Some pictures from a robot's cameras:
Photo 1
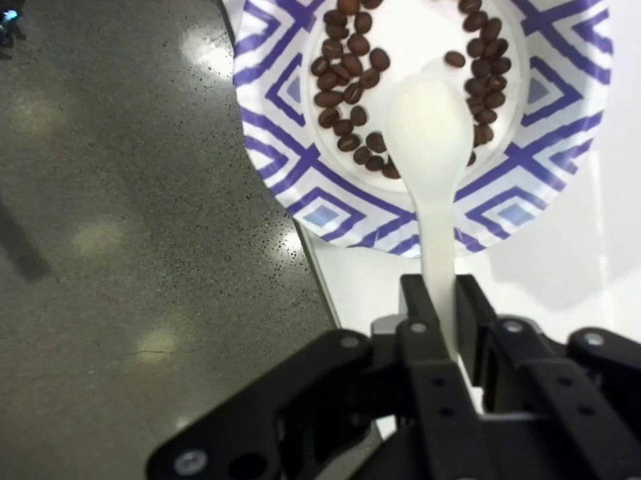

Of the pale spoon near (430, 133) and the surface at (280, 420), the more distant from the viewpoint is the pale spoon near (430, 133).
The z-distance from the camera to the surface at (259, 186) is 1162 millimeters.
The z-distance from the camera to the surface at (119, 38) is 1045 millimeters.
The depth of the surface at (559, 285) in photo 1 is 275 millimeters.
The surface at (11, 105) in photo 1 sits 1114 millimeters from the camera.
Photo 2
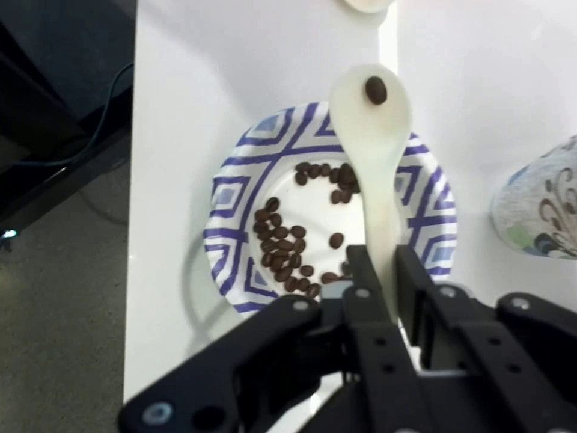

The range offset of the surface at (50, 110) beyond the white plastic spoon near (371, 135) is 666 millimeters.
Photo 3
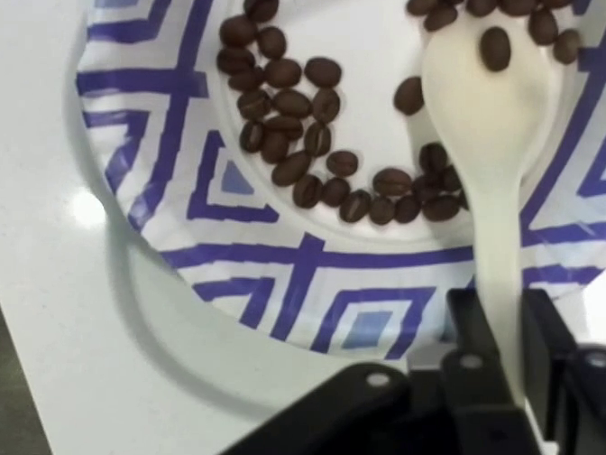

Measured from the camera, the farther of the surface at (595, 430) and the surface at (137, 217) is the surface at (137, 217).
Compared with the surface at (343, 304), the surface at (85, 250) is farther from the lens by 41 millimeters.
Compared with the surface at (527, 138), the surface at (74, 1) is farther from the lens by 28 millimeters.
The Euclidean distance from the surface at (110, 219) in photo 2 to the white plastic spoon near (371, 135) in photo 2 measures 1099 millimeters.
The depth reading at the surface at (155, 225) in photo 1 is 1215 millimeters.
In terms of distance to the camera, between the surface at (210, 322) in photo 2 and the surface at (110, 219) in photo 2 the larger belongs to the surface at (110, 219) in photo 2.
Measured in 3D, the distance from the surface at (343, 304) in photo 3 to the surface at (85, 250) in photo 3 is 88 millimeters.
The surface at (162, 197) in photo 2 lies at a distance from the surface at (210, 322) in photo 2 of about 86 millimeters.
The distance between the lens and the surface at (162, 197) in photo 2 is 290 millimeters.
